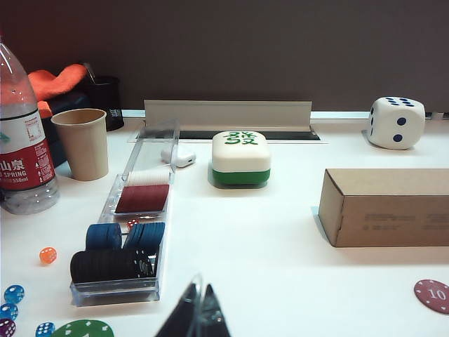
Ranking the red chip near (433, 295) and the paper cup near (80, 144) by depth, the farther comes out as the paper cup.
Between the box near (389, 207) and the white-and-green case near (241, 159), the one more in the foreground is the box.
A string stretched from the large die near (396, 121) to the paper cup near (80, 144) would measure 53.4 cm.
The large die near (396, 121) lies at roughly 58.3 cm from the camera.
